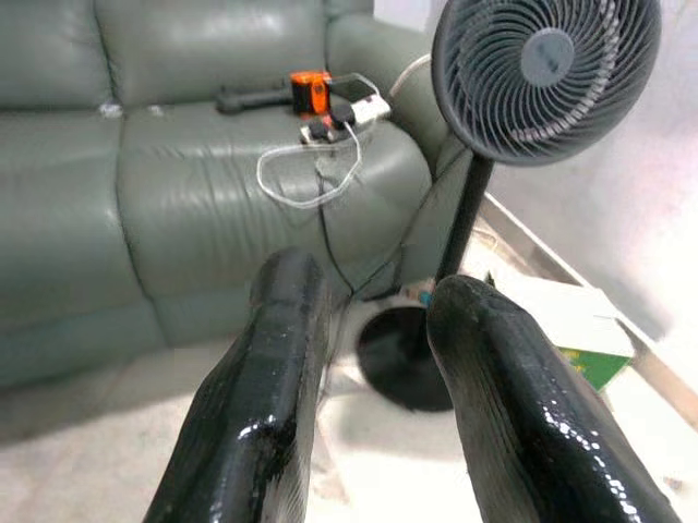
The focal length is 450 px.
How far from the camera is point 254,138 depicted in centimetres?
90.2

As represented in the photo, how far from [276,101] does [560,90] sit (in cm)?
68.0

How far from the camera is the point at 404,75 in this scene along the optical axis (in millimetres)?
924

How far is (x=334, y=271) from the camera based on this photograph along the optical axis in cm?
85.2

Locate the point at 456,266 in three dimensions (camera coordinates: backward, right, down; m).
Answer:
(-0.851, 0.198, 0.010)

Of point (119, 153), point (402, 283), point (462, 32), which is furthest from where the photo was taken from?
point (402, 283)

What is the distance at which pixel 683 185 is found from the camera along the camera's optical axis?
36.39 inches

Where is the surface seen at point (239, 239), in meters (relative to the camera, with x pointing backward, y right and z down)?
(-0.740, -0.190, -0.037)

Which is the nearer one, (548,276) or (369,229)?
(369,229)

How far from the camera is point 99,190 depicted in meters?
0.70

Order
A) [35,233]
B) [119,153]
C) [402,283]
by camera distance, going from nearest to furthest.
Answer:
[35,233]
[119,153]
[402,283]

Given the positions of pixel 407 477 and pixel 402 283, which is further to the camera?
pixel 402 283

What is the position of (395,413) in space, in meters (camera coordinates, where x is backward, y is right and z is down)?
(-0.927, 0.088, 0.319)

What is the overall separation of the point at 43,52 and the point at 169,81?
24.2cm

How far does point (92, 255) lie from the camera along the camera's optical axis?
0.67 meters

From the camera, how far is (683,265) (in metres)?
0.95

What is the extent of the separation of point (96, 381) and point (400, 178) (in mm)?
748

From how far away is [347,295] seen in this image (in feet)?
2.99

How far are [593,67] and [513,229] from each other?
90.3cm

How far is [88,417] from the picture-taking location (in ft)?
2.84

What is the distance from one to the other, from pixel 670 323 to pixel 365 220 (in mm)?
750

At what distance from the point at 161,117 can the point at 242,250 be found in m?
0.42
